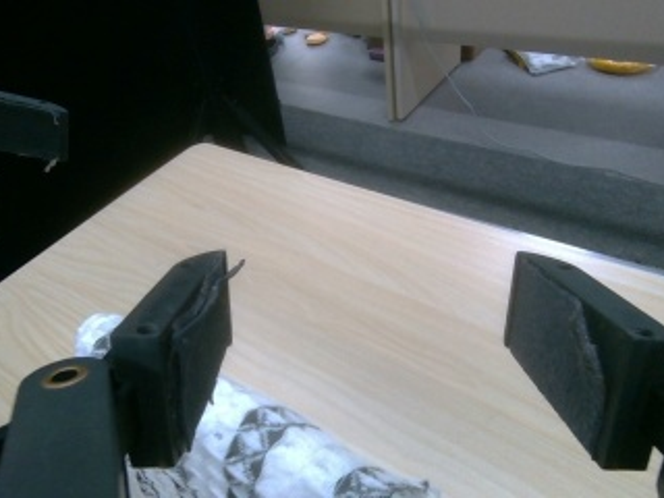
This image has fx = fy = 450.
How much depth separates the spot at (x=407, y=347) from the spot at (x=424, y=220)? 10.4 cm
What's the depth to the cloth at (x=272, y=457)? 12.9 cm
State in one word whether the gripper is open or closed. Open
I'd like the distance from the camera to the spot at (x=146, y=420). 6.9 cm
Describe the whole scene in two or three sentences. Two dark gripper fingers with worn, fraying pads reach over a light wood-grain tabletop, with a crumpled white and grey patterned item lying at the bottom. Behind the table are a grey surface and a pale panel, with a few yellow and orange items partly visible beyond. A large black area fills the upper left.
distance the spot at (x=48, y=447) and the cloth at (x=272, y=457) 8.7 cm
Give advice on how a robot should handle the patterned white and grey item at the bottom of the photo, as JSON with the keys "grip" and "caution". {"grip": "pinch a raised fold gently between the jaws", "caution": "lift slowly so it does not snag on the worn finger pads"}
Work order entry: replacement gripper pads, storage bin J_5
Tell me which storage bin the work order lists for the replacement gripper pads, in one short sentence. The replacement gripper pads are listed in storage bin J_5.
